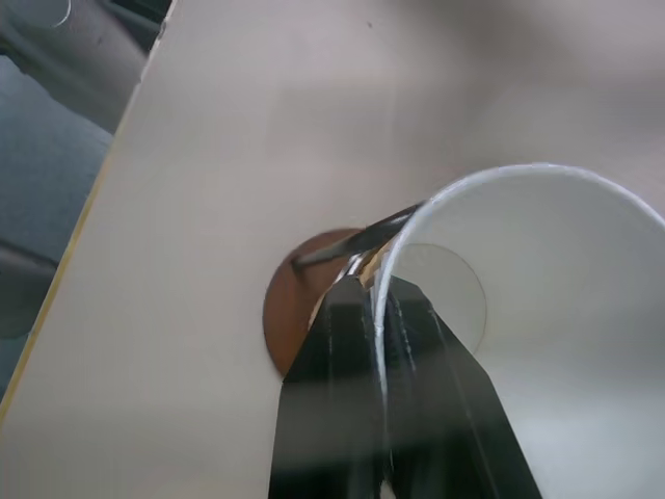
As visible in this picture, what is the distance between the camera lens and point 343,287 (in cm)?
7.7

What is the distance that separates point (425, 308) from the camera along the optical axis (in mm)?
71

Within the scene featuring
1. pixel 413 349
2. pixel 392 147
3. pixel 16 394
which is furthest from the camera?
pixel 392 147

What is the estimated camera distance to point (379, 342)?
0.225 feet

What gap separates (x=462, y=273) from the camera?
143 millimetres

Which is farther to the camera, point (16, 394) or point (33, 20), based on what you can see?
point (33, 20)

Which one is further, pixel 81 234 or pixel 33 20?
pixel 33 20

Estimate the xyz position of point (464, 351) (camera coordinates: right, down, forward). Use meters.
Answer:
(0.022, 0.016, 0.065)

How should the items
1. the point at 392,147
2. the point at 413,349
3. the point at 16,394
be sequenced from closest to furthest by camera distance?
the point at 413,349
the point at 16,394
the point at 392,147

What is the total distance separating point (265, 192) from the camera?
0.250 m

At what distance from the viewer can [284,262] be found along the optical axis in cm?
24.6

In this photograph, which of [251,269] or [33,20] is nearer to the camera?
[251,269]

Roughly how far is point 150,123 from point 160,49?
46 millimetres

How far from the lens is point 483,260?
0.421ft

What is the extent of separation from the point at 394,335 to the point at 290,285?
7.05 inches

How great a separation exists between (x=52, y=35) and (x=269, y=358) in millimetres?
313

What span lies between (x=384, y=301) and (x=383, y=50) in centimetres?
25.3

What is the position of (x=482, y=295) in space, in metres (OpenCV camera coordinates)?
(0.054, 0.016, 0.141)

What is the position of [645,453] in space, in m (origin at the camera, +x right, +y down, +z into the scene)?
(0.071, 0.045, 0.090)

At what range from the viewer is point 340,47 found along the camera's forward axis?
271 millimetres

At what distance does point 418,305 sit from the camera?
0.235ft

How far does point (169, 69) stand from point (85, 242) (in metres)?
0.114

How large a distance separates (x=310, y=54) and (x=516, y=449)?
262 mm
